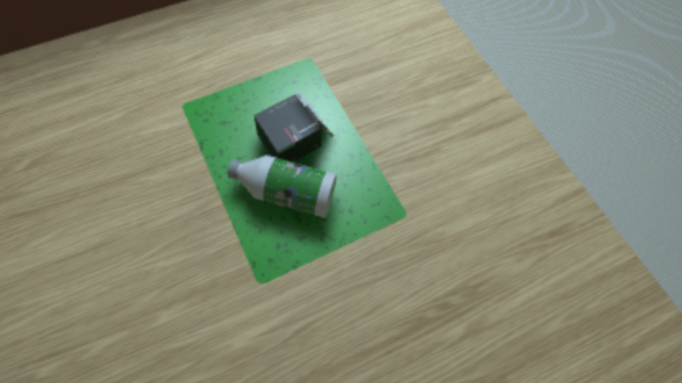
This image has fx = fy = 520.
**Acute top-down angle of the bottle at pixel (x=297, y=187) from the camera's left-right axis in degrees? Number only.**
16

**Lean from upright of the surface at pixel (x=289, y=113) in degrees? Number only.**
90

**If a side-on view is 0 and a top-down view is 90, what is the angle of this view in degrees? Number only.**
64

